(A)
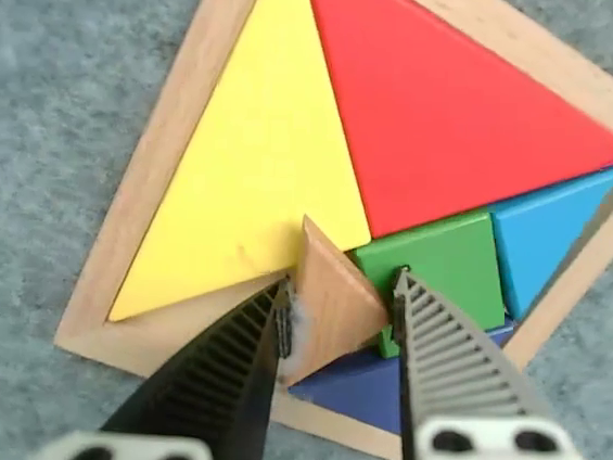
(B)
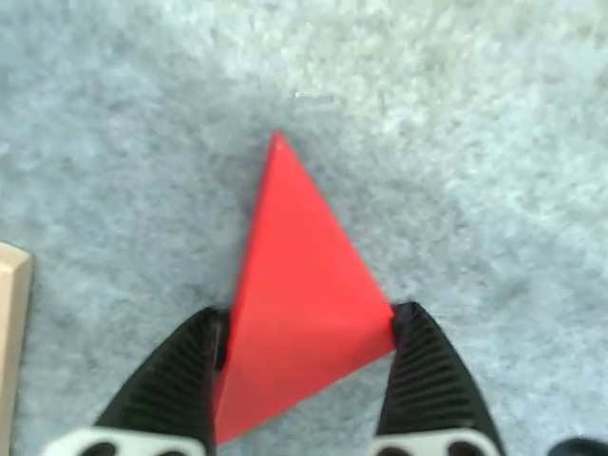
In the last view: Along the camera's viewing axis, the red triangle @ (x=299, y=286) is 4 inches out.
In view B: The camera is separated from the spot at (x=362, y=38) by 3 inches.
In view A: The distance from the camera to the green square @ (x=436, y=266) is 5 inches.
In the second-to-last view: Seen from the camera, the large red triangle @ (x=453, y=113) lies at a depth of 4 inches.
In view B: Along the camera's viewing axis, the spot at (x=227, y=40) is 3 inches out.
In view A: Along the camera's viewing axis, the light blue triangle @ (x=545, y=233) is 5 inches out.
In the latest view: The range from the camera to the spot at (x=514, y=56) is 3 inches.
